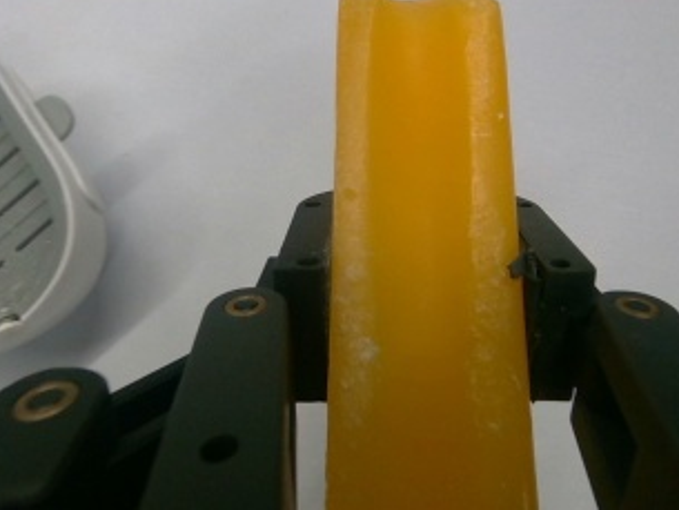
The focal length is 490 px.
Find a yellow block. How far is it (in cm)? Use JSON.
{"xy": [430, 448], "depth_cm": 7.3}
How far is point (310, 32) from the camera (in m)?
0.246
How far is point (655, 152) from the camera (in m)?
0.238
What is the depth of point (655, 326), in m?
0.072
